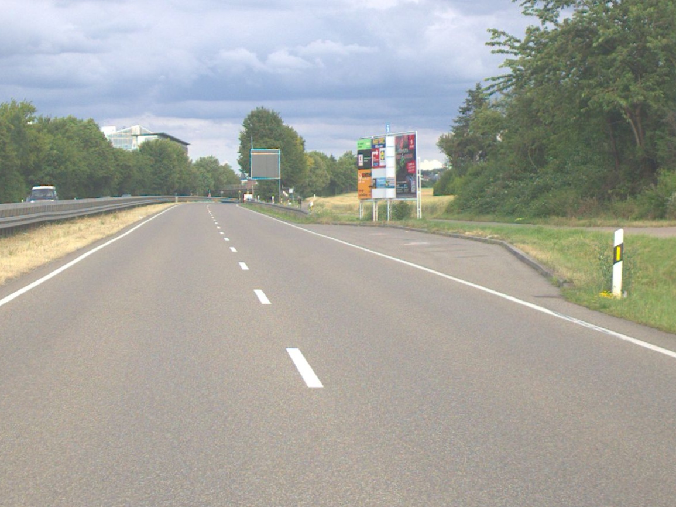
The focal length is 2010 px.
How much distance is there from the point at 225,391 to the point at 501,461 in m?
4.21

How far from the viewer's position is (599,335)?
2154cm

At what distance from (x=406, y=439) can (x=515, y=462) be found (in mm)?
1080

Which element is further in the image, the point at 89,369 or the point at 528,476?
the point at 89,369

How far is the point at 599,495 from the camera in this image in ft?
34.3

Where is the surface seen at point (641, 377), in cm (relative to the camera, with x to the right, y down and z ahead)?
(254, 103, 1688)

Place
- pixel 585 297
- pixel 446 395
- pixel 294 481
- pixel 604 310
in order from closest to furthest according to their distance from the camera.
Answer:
pixel 294 481, pixel 446 395, pixel 604 310, pixel 585 297

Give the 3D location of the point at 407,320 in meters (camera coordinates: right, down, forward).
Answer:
(0.83, 0.80, 24.20)

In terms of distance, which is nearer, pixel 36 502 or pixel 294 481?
pixel 36 502

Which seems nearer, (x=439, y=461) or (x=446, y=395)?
(x=439, y=461)

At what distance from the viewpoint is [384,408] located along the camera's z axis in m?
14.4

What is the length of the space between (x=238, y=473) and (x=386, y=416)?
2.96 metres

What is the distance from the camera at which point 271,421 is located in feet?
44.6

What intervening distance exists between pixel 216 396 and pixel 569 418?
282 cm

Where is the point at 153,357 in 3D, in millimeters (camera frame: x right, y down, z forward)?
(-1718, 963, 18656)

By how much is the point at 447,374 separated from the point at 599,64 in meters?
53.7

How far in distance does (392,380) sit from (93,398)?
2875 mm

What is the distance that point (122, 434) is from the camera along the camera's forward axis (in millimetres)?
12713

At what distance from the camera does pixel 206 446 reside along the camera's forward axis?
12089mm

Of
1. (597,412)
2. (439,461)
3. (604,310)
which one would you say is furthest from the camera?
(604,310)

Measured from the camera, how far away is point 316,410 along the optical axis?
1423 centimetres

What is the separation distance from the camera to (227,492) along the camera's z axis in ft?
33.4

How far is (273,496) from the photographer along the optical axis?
33.4 feet
